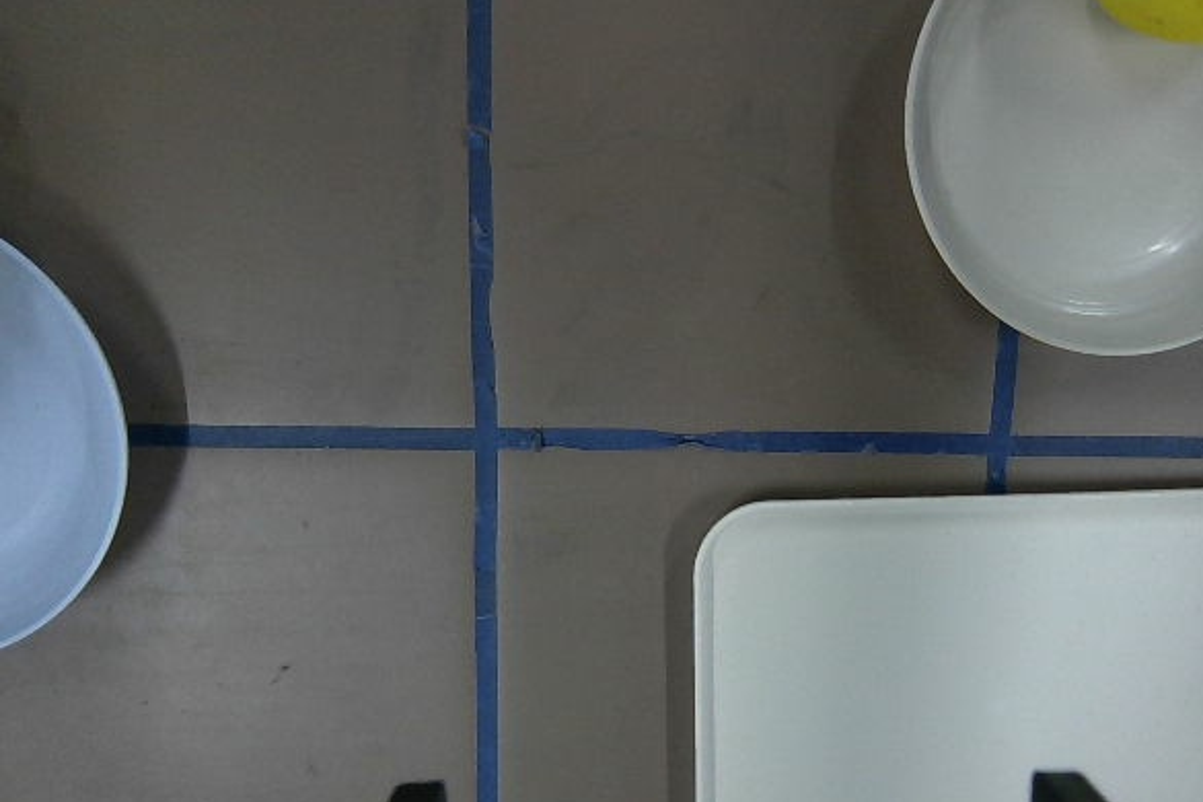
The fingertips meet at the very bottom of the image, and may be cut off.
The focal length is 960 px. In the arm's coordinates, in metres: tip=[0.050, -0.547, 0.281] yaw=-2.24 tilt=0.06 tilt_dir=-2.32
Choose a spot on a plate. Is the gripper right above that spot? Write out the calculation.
Plate: at (1113, 179)
Going straight down, the gripper lands at: (654, 507)
Error right in the picture ≈ 0.207 m
Error up in the picture ≈ 0.142 m
Picture right, in the arm's axes = (cos(yaw), sin(yaw)) = (cos(-2.24), sin(-2.24)) = (-0.620, -0.784)
Picture up, in the arm's axes = (-sin(yaw), cos(yaw)) = (0.784, -0.620)
Move = error right × picture right + error up × picture up = 0.207 × (-0.620, -0.784) + 0.142 × (0.784, -0.620) = (-0.017, -0.250) m
New position = tip + move = (0.050, -0.547) + (-0.017, -0.250) = (0.033, -0.797) m
Length of the move = √((-0.017)² + (-0.250)²) = 0.251 m
Lined up (within 0.02 m)? 0.251 ≥ 0.02, so no
